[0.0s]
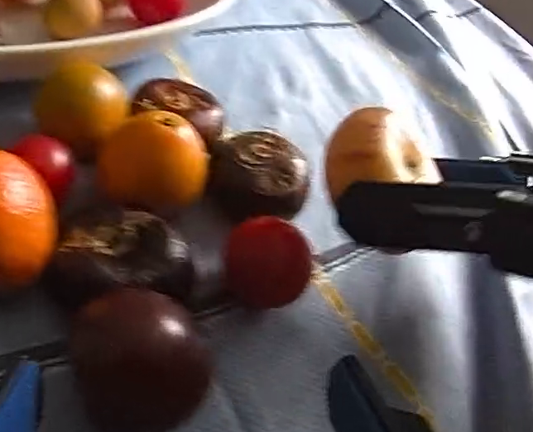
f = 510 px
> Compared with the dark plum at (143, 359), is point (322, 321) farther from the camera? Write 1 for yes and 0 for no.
1
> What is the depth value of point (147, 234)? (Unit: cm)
15.7 centimeters
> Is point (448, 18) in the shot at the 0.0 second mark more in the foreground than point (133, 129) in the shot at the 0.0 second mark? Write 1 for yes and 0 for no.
0
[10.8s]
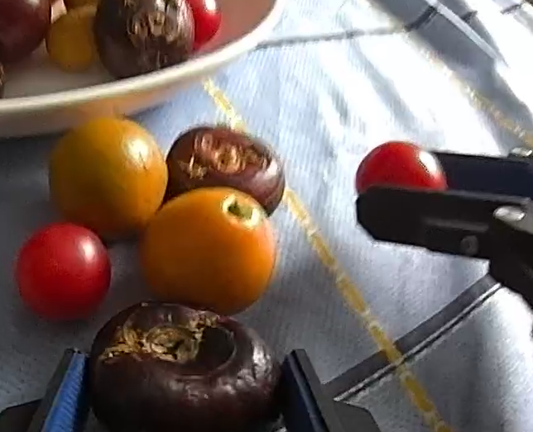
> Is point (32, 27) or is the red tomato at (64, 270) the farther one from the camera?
Point (32, 27)
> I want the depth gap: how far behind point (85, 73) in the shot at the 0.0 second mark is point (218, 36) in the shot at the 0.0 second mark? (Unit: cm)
11.5 centimeters
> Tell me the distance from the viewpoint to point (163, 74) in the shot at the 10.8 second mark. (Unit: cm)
16.2 centimeters
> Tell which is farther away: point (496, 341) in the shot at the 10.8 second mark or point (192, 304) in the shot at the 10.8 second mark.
Point (496, 341) in the shot at the 10.8 second mark
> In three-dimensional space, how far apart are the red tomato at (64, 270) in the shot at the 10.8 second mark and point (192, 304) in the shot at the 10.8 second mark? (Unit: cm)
3.6 centimeters
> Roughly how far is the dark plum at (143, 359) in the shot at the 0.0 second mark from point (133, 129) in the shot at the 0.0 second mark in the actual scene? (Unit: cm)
8.3 centimeters
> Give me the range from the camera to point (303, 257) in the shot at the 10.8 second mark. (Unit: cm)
17.9 centimeters
